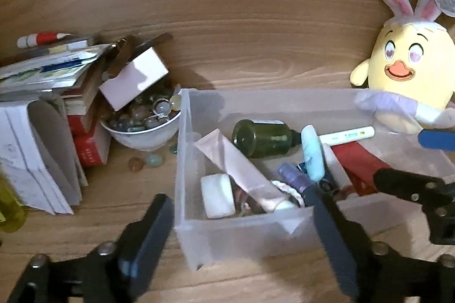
<question>How wide should I open the fingers to get around the dark green bottle near 259,139?
Options: 0.039 meters | 0.094 meters | 0.060 meters | 0.025 meters</question>
<answer>0.039 meters</answer>
<question>If I'm looking through this camera, how far away is the dark green bottle near 259,139?
Options: 0.640 meters | 0.257 meters | 0.405 meters</question>
<answer>0.257 meters</answer>
